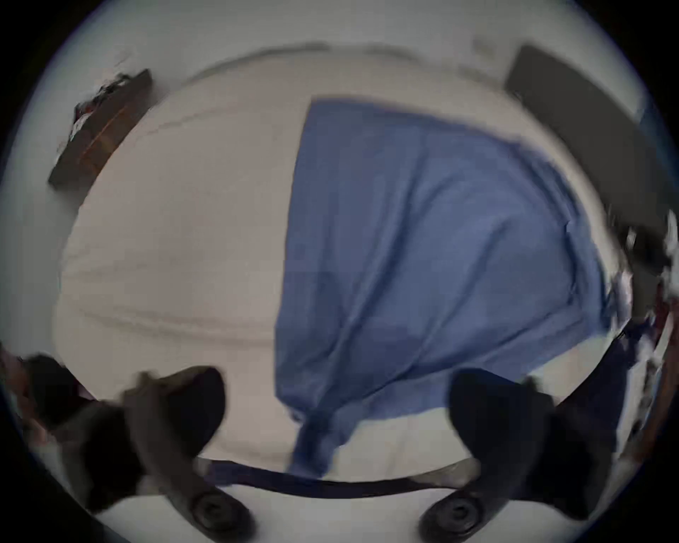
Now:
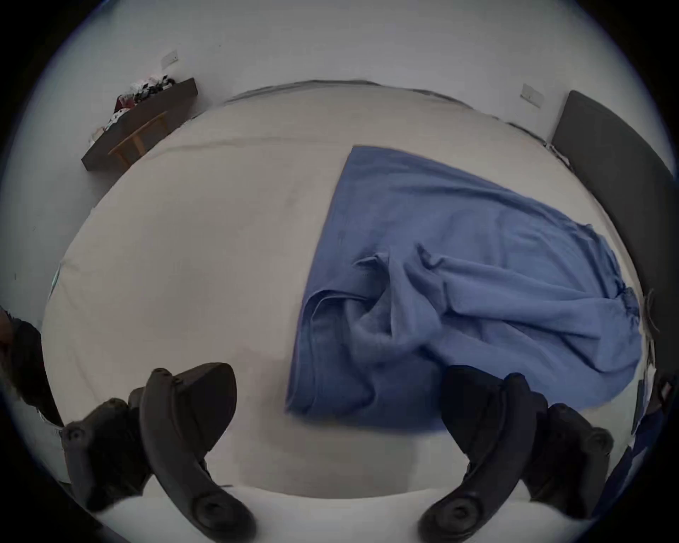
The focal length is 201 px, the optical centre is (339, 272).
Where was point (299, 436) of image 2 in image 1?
[314, 240]
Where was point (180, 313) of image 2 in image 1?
[217, 207]
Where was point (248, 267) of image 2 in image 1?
[262, 168]
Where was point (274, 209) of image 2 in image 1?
[269, 138]
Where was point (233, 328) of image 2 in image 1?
[260, 198]
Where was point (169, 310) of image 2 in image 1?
[207, 210]
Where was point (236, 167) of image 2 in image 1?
[226, 123]
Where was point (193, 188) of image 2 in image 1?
[195, 144]
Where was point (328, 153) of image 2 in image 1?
[296, 102]
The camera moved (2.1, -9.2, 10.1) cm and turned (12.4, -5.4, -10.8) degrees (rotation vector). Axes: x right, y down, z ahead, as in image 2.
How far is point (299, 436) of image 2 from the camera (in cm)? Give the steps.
Same point in image 1: (314, 240)
Lens distortion: too large to triangulate
Depth ≈ 9.5 cm
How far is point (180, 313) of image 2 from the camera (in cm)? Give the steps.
Same point in image 1: (217, 207)
Lens distortion: too large to triangulate
Depth ≈ 13.6 cm
